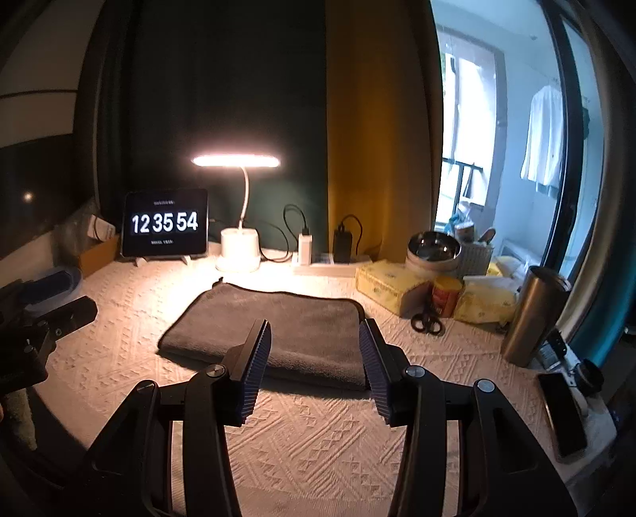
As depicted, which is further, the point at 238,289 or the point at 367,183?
the point at 367,183

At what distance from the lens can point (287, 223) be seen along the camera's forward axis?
58.5cm

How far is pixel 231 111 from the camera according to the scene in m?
0.47

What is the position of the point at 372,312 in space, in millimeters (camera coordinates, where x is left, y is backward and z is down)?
(-101, -423, 94)

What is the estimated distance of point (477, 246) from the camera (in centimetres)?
45.5

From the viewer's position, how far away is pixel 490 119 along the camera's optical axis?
1519mm

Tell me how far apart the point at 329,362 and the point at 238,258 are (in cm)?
35.7

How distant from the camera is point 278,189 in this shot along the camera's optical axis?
0.55 metres

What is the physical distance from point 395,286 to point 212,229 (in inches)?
18.89

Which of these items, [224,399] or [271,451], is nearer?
[224,399]

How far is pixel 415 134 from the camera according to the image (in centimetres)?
43.9

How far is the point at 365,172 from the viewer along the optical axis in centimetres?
51.6

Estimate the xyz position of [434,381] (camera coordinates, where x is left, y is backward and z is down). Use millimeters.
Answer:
(-37, -64, 38)

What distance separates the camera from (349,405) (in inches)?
9.78

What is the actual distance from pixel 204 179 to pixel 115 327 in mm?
420

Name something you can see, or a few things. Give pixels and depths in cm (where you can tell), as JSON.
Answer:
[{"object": "steel tumbler", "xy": [531, 314]}, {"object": "power strip", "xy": [330, 269], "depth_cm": 53.9}, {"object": "steel bowl", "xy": [433, 249], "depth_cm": 48.6}]

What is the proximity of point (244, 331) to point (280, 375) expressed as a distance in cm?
9.7

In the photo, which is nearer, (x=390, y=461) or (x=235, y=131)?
(x=390, y=461)
